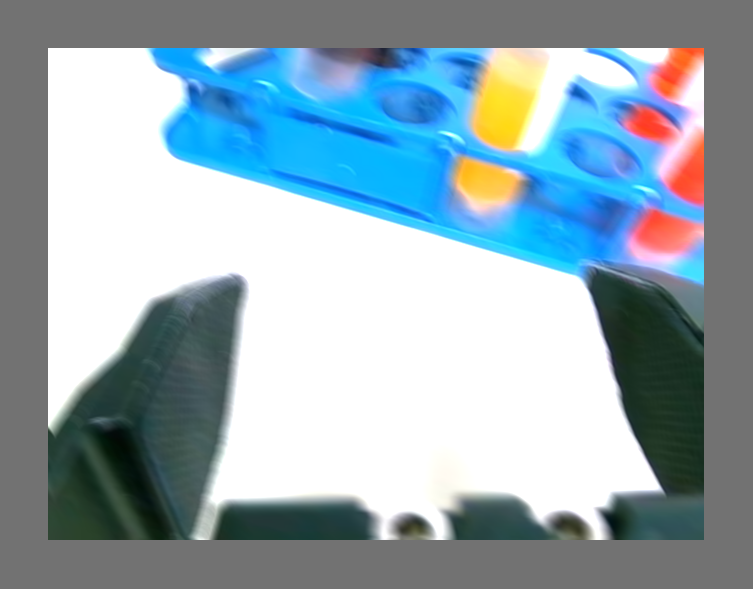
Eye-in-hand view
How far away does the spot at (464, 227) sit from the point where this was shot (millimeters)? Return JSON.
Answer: {"value_mm": 222}
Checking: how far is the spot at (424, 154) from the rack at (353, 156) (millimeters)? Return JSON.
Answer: {"value_mm": 28}
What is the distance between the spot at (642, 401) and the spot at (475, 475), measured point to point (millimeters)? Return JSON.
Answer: {"value_mm": 89}
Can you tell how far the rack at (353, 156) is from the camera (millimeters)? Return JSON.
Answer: {"value_mm": 205}
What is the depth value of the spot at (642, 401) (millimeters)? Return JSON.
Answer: {"value_mm": 84}
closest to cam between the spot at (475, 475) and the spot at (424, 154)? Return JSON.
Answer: {"value": "spot at (475, 475)"}
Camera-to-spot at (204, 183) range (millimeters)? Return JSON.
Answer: {"value_mm": 224}
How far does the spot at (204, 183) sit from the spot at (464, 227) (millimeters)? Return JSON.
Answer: {"value_mm": 109}
